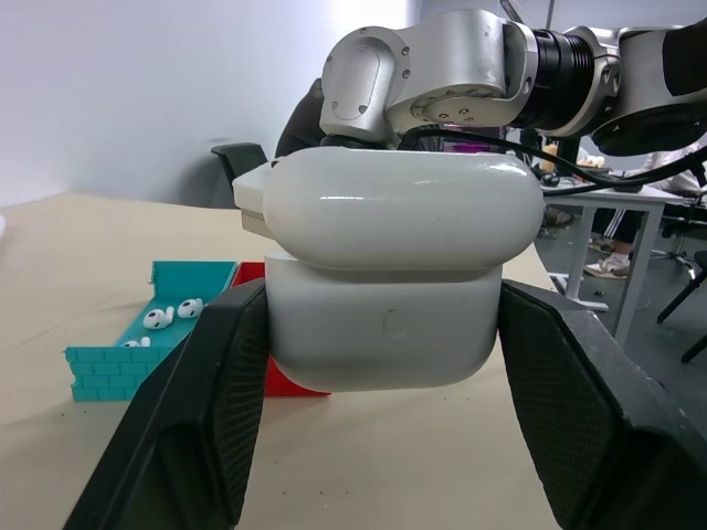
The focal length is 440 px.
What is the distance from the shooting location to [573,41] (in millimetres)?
261

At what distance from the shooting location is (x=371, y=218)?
78 millimetres

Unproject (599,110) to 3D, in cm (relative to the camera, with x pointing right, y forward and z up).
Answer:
(15.7, 27.3, 9.8)

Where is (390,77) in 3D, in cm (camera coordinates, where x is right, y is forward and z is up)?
(2.2, 25.1, 10.9)

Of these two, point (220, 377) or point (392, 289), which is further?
point (392, 289)

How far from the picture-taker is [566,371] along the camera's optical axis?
0.067 metres

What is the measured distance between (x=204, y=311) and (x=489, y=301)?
2.22 inches

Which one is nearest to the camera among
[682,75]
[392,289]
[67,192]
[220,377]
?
[220,377]

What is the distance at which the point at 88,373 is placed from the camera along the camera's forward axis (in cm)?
24.6

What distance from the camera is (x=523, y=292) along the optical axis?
8.9cm

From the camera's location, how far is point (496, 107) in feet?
0.830

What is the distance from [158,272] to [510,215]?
375 mm

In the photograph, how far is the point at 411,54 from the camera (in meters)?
0.243

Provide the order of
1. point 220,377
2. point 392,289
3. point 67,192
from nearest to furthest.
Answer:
point 220,377
point 392,289
point 67,192

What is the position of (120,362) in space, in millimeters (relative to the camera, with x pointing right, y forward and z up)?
(-130, 244, -55)

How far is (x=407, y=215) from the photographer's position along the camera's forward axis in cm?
7.8

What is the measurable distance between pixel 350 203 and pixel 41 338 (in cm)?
34.4

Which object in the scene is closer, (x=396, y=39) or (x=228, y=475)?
(x=228, y=475)

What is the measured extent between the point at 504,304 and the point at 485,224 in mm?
23

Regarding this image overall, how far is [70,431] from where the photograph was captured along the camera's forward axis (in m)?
0.231

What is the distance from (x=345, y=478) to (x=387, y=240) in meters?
0.173

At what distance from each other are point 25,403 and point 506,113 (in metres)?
0.330

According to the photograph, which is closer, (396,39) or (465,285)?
(465,285)
